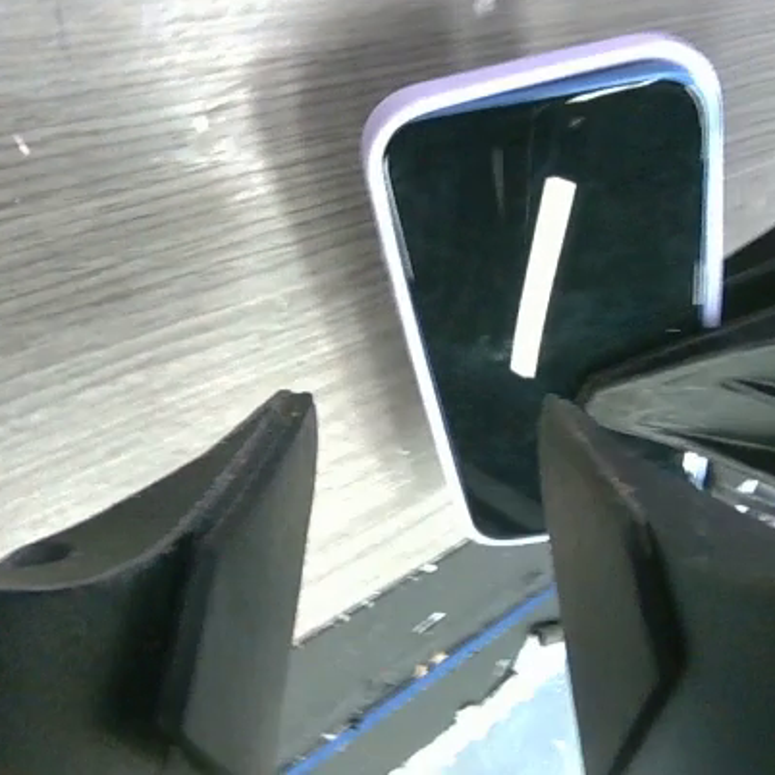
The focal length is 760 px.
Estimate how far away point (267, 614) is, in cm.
10.3
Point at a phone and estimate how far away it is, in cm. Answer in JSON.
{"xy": [546, 187], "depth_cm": 16.1}
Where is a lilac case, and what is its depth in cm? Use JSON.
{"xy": [648, 56], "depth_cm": 14.8}
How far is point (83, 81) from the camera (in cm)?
14.1
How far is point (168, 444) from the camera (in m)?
0.185
